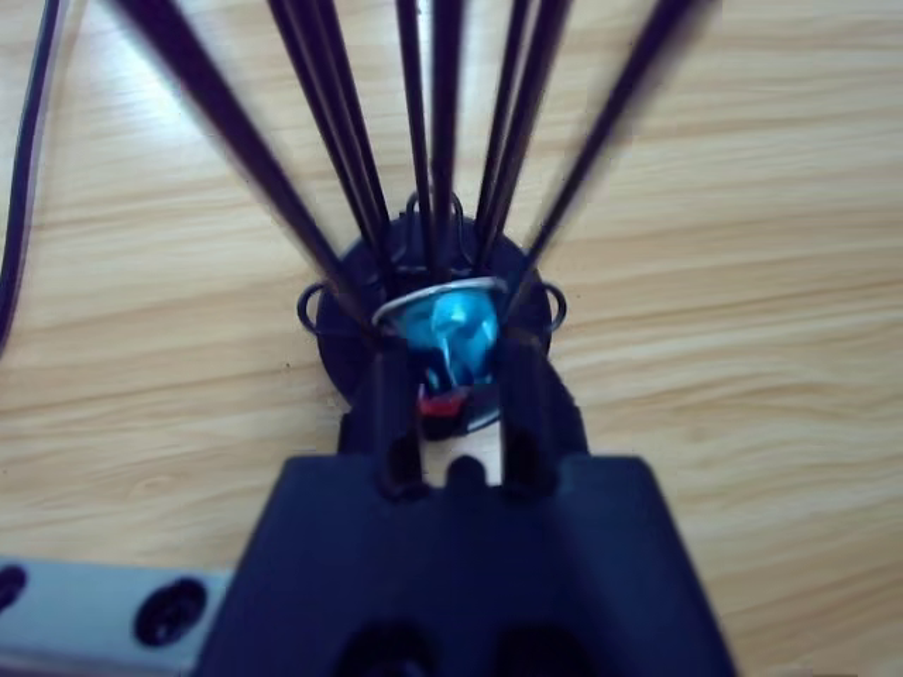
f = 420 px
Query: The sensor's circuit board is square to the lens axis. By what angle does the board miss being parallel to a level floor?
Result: 12°.
